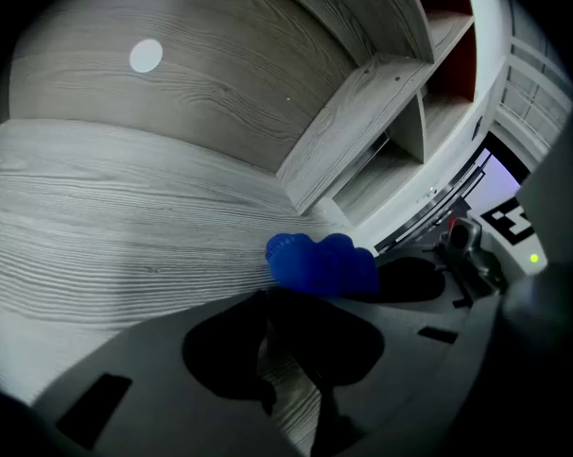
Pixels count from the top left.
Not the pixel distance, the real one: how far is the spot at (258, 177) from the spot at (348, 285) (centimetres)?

About 22.3 centimetres, straight-line.

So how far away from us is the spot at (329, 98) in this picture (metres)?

The depth is 0.207 metres.

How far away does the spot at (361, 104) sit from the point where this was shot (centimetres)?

Maybe 16.4 centimetres.

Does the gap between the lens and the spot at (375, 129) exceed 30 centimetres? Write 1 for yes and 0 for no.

0

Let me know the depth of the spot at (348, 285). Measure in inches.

That's 3.9 inches.

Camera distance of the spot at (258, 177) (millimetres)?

Depth: 247 millimetres.

